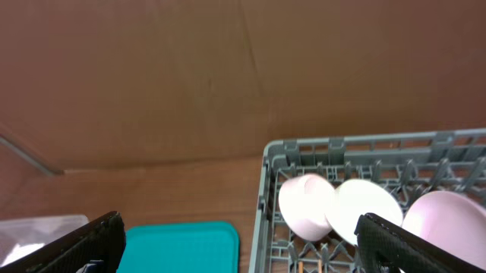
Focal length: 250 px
Input: From the tips of the fingers, how far forward along the approach axis is the small white cup located at (306, 196) in centimeters? Format: JSON
Output: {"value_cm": 26.1}
Input: left/right distance from the fingertips to the small white cup located at (306, 196)
[centimeters] Format: JSON Count left as positive.
Output: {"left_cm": -10.7}
